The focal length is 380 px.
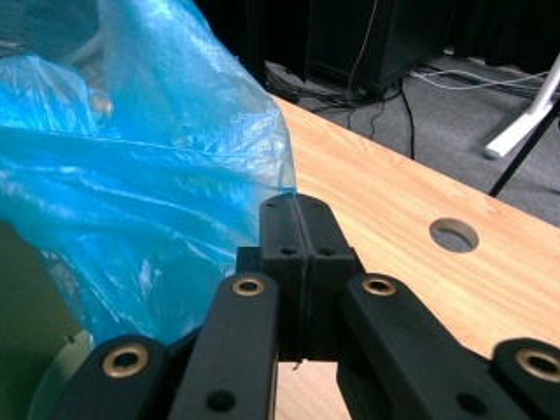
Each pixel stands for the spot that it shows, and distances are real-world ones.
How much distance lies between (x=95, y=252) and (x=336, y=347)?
0.088 metres

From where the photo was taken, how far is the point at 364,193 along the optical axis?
46.9 centimetres

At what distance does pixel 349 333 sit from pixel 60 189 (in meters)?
0.105

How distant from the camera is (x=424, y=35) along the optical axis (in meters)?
1.773

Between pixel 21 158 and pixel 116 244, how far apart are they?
0.042 meters

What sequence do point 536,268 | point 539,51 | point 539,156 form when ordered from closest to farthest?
point 536,268
point 539,156
point 539,51

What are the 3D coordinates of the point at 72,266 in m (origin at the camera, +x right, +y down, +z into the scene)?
(-0.072, 0.020, 0.126)

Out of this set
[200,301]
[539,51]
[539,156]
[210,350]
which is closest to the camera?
[210,350]

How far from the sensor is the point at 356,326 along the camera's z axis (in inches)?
2.72

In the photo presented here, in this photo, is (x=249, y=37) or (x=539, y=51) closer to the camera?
(x=249, y=37)

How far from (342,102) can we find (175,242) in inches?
67.32

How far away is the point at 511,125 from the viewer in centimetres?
156.9

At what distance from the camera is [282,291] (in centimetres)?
8.0

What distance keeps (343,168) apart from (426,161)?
108.3cm

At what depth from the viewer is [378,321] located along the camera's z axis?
6.4 centimetres

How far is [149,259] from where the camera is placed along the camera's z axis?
126 mm

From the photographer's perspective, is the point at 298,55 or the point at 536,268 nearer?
the point at 536,268

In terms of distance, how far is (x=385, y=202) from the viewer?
458 mm

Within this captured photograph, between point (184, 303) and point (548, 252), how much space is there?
16.48 inches

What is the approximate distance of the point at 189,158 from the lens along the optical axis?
5.36 inches

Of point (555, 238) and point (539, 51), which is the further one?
point (539, 51)

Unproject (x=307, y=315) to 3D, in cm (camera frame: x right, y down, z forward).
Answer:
(0.6, 2.3, 8.2)

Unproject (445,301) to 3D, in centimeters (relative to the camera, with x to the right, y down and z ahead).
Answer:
(15.4, 8.6, 36.5)
